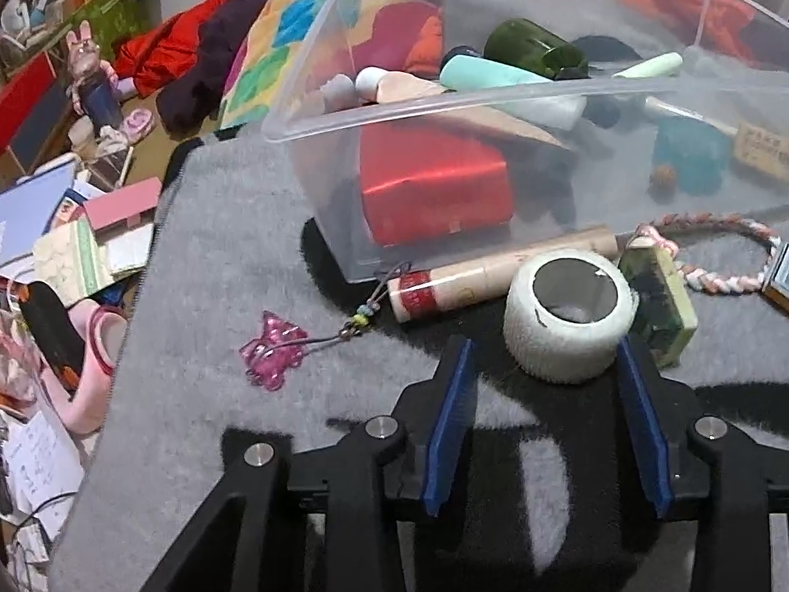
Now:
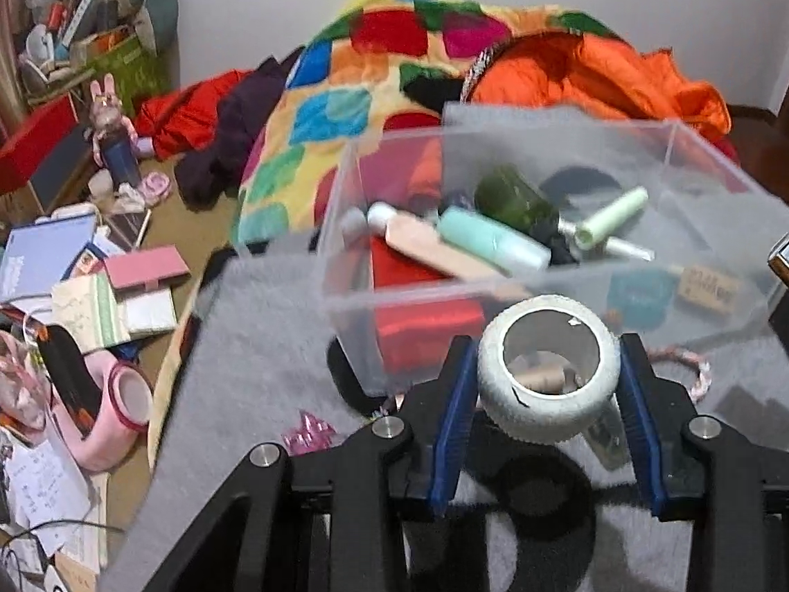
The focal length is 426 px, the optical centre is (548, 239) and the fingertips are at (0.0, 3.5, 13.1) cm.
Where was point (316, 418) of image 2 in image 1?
[284, 321]
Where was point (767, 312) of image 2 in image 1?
out of view
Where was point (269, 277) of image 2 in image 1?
[238, 161]
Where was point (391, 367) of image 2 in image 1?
[382, 239]
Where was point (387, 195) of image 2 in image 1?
[378, 59]
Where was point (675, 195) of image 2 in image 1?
[714, 62]
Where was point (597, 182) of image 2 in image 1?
[622, 52]
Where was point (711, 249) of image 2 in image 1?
[765, 117]
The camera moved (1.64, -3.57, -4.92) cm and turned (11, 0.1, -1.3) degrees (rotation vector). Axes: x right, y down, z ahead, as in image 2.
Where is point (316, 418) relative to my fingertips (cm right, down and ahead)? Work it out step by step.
In image 1: (284, 321)
Lens distortion: too large to triangulate
Depth ≈ 17.3 cm
Right of the camera ≈ -11.4 cm
Down from the camera ≈ 8.8 cm
Offset = (right, down, depth) - fingertips = (-11.4, 8.8, 17.3) - (0.0, 3.5, 13.1) = (-11.4, 5.3, 4.2) cm
Is that point where the fingertips would close? no
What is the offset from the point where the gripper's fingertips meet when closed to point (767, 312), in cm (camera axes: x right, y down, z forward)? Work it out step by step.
In image 1: out of view, so can't triangulate
Depth ≈ 25.1 cm
Right of the camera ≈ 14.4 cm
Down from the camera ≈ 4.8 cm
Offset = (right, down, depth) - fingertips = (14.4, 4.8, 25.1) - (0.0, 3.5, 13.1) = (14.4, 1.3, 12.0) cm
Is that point where the fingertips would close? no
